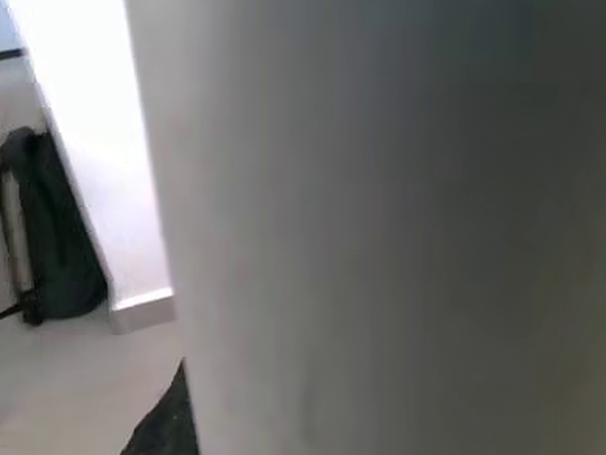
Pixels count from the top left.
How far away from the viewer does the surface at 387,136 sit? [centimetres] approximately 4.3 cm
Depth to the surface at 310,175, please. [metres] approximately 0.046 m
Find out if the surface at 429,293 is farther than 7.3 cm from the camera nope
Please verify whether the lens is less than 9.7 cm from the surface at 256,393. yep
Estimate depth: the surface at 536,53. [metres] approximately 0.040 m
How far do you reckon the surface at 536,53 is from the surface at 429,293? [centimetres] approximately 1.8 cm
